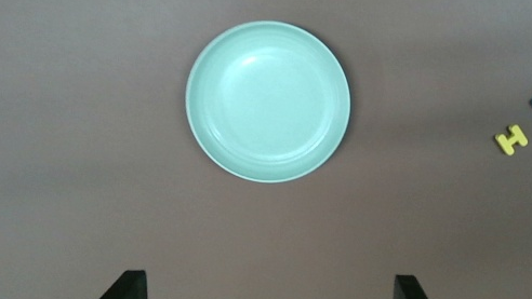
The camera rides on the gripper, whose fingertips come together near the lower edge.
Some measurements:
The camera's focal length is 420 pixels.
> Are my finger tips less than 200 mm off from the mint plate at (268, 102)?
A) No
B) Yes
A
